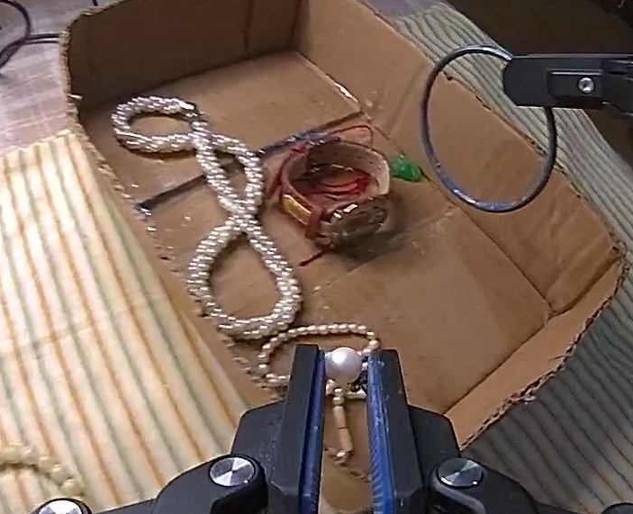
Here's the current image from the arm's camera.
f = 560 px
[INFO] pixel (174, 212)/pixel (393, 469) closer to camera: pixel (393, 469)
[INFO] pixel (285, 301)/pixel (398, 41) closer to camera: pixel (285, 301)
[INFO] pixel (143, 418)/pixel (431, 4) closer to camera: pixel (143, 418)
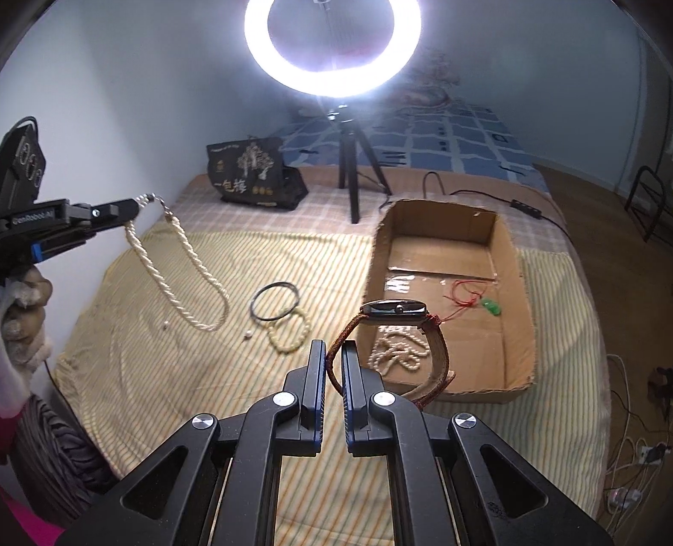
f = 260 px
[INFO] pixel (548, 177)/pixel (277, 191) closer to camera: pixel (277, 191)
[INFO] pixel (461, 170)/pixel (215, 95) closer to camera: pixel (461, 170)
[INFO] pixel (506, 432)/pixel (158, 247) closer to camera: pixel (506, 432)
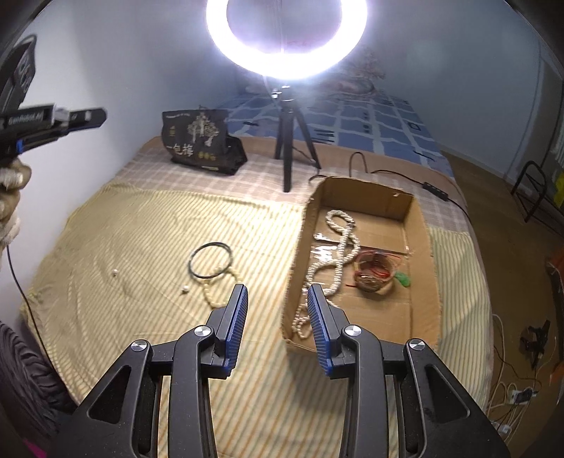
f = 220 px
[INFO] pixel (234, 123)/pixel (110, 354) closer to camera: pixel (110, 354)
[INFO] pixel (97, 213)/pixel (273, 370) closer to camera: pixel (273, 370)
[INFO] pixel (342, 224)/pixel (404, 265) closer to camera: pixel (404, 265)
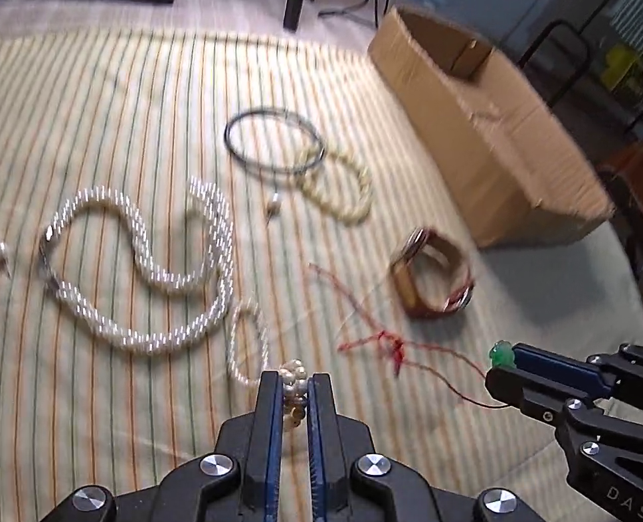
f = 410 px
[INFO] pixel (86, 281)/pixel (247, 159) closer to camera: pixel (86, 281)
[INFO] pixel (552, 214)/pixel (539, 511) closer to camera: pixel (539, 511)
